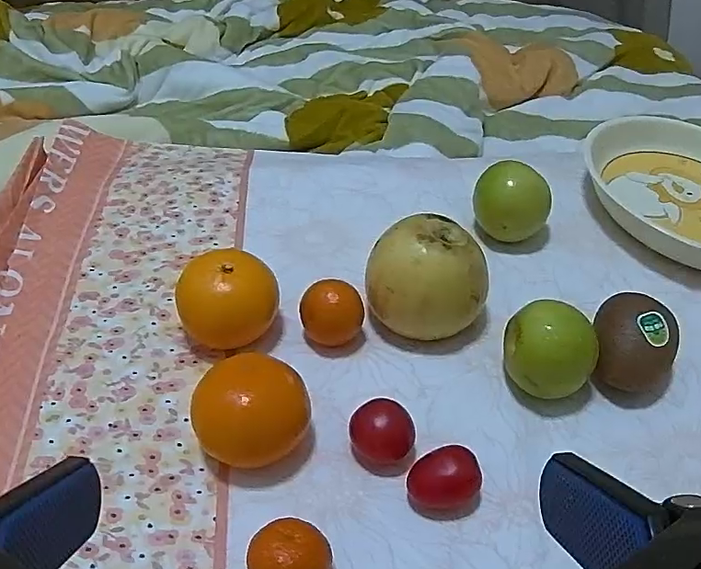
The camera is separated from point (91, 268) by 44.0 centimetres.
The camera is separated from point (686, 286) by 44.4 centimetres.
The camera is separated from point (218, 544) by 29.7 centimetres.
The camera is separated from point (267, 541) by 27.0 centimetres.
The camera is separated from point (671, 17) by 144.3 centimetres.
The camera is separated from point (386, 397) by 33.7 centimetres.
